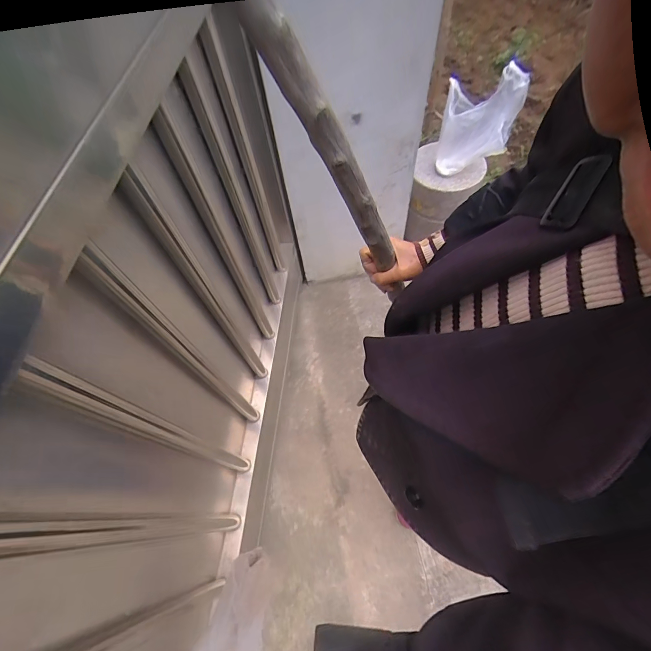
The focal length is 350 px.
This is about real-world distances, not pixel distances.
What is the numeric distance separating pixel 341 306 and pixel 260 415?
61.1 centimetres

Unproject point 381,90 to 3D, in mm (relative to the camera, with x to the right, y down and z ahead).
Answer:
(129, -538, 805)

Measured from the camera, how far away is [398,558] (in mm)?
989

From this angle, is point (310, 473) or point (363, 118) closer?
point (363, 118)

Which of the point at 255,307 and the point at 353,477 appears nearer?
the point at 255,307

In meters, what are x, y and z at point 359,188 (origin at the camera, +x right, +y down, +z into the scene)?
(0.034, -0.136, 0.349)

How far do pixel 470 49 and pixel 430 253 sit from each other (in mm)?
2230

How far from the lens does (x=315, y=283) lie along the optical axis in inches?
56.60

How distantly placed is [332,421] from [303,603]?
498mm

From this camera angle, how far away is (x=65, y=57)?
26.44 inches

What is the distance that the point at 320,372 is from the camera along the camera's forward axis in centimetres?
128.4

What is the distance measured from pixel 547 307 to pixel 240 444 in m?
0.849

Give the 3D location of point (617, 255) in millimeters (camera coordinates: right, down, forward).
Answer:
(141, -34, 169)

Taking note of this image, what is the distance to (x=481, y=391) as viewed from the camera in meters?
0.190

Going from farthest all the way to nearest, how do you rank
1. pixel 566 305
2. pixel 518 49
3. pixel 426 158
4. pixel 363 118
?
1. pixel 426 158
2. pixel 518 49
3. pixel 363 118
4. pixel 566 305

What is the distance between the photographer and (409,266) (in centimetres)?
48.6

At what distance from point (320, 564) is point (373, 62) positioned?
1267 millimetres

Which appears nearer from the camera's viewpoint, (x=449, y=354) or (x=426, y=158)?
(x=449, y=354)

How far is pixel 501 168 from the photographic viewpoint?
1.751 meters

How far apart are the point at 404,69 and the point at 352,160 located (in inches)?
25.90

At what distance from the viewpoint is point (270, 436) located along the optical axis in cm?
117.1

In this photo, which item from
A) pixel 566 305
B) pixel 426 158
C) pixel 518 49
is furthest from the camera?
pixel 426 158

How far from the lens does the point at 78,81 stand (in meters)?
0.722
